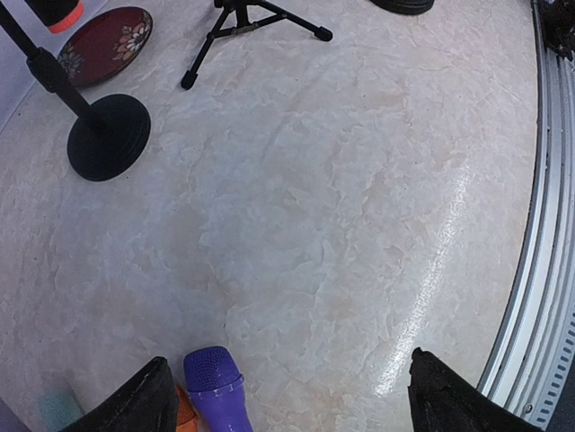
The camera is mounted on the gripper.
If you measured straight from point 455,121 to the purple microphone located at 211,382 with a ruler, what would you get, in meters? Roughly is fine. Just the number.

0.37

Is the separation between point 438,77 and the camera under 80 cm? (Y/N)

Y

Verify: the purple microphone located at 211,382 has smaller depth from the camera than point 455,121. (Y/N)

Y

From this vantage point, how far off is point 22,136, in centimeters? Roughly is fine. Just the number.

33

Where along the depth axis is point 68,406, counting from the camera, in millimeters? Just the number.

221

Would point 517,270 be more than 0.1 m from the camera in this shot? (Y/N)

Y

